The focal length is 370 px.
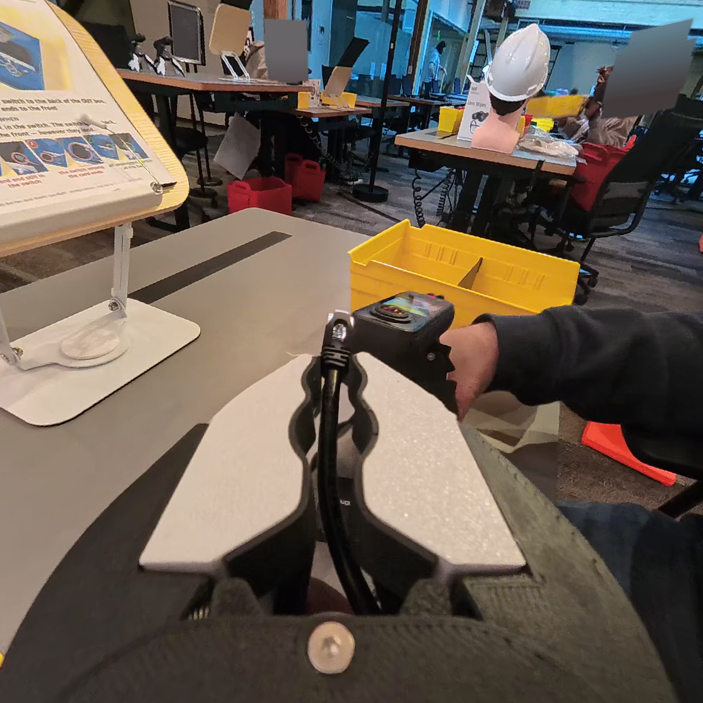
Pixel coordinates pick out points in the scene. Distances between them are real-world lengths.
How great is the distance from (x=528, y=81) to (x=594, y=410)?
1610 millimetres

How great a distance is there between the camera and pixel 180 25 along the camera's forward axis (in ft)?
9.40

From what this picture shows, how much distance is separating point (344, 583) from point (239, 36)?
124.80 inches

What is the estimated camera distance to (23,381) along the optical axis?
386 mm

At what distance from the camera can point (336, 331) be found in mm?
147

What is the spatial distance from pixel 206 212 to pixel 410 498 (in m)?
3.46

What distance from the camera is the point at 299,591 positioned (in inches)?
9.76

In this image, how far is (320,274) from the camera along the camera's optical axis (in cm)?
70.7

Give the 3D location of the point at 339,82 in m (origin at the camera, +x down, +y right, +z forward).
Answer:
(-2.302, -0.122, 3.514)

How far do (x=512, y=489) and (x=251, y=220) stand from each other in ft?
3.09

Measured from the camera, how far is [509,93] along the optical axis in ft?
5.09

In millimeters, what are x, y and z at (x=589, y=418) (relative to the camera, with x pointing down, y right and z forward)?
(68, 229, 369)

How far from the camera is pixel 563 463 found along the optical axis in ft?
4.41

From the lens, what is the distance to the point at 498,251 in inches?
24.90

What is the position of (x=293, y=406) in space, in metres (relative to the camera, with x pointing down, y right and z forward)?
(0.015, -0.016, 0.098)

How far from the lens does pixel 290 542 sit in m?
0.07
